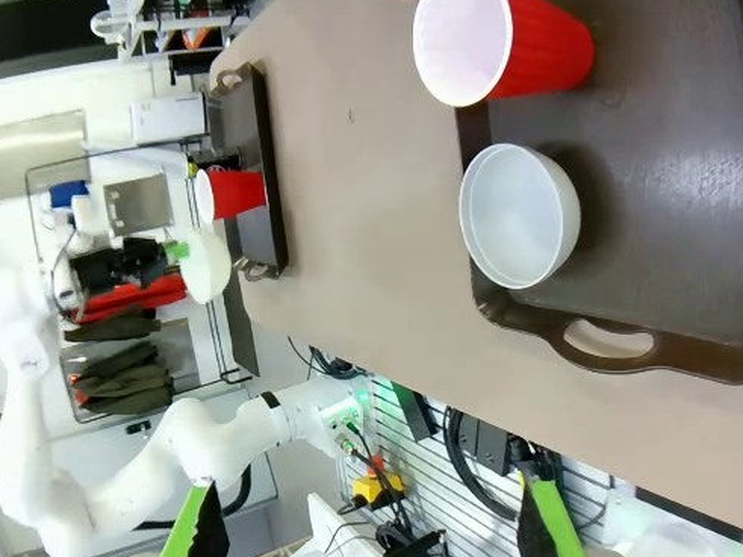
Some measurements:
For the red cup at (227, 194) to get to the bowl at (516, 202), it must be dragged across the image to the right.
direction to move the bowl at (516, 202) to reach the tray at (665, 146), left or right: right
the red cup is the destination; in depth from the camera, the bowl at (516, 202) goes farther
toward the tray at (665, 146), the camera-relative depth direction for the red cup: closer
